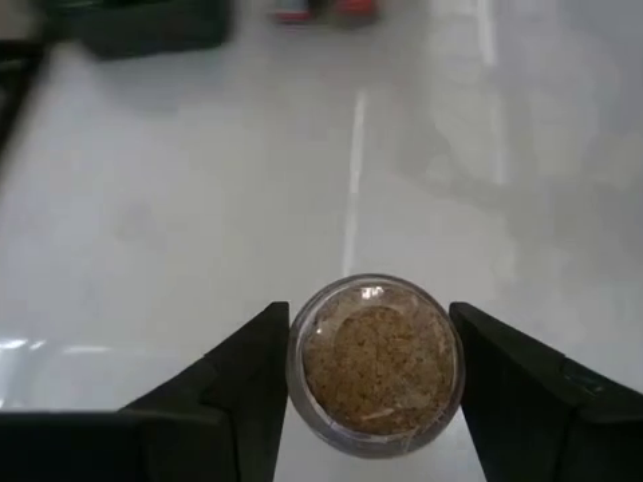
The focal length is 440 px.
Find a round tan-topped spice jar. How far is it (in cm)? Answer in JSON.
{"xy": [374, 355], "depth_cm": 8.7}
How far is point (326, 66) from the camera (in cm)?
39.2
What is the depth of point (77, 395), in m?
0.307
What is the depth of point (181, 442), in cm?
4.5
